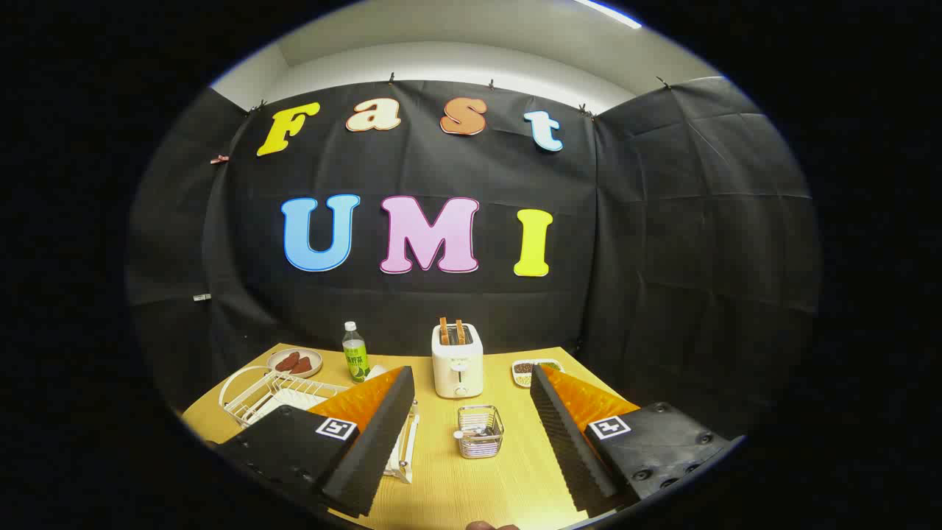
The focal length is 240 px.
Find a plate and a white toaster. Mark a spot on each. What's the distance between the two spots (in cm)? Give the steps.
Plate: pixel (316, 366), depth ≈ 55.2 cm
White toaster: pixel (457, 361), depth ≈ 50.2 cm
Difference across the image ≈ 44.8 cm
Depth difference = 55.2 - 50.2 = 5.0 cm
Distance = √(difference across the image² + depth difference²) = √(44.8² + 5.0²) = 45.1 cm
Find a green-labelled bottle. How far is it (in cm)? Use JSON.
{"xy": [356, 352], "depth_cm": 51.6}
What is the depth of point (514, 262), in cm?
90.4
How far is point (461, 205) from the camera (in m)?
0.816
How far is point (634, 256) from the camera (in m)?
0.856
